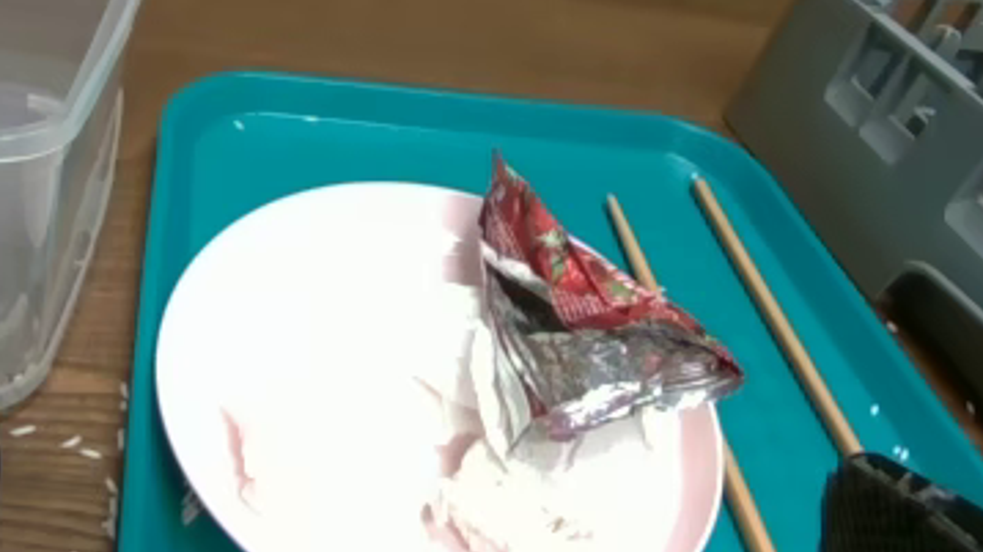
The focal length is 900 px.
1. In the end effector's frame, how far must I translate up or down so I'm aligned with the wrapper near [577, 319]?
down: 0.082 m
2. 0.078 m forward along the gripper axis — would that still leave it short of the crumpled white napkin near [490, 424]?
yes
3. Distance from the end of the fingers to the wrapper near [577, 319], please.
0.175 m
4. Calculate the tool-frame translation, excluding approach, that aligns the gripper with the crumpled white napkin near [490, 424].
right: 0.027 m, down: 0.110 m
